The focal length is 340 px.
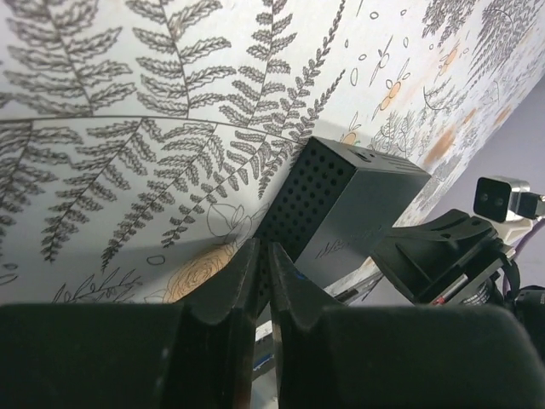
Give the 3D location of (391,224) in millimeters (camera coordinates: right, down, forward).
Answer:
(96, 13, 254)

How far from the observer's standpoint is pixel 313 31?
0.333 ft

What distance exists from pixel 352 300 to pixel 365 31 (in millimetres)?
527

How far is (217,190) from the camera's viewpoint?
0.119 m

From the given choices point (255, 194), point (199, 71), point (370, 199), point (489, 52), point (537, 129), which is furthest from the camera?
point (537, 129)

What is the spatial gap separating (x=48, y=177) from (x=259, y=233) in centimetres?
10.1

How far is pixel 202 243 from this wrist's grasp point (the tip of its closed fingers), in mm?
29

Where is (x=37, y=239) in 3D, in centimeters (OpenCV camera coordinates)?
(-5.5, 0.8, 8.0)

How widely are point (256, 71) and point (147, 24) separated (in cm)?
3.6

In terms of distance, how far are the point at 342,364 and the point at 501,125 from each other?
2.543 feet

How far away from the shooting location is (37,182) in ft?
0.234

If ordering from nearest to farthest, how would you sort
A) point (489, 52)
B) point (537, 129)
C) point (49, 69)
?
point (49, 69) < point (489, 52) < point (537, 129)

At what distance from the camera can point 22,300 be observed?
0.088m

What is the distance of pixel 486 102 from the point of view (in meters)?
0.367

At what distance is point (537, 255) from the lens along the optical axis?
0.617 m

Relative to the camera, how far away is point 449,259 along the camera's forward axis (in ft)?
1.007

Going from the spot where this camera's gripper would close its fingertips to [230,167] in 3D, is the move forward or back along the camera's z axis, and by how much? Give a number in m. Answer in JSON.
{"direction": "back", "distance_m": 0.034}

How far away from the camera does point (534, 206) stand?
1.015ft

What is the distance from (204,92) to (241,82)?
0.041 ft

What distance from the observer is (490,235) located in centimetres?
30.1

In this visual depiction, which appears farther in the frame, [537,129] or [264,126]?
[537,129]

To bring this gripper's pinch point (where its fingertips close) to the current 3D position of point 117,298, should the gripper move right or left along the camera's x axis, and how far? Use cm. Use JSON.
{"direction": "left", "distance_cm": 5.1}

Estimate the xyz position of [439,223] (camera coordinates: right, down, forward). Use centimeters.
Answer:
(17.2, 1.6, 32.8)

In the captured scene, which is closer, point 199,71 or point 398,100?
point 199,71

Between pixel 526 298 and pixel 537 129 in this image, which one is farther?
pixel 537 129

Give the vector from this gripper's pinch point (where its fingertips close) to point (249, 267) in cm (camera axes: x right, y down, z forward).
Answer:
(-0.4, 0.2, -4.0)

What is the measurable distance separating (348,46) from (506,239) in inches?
11.55
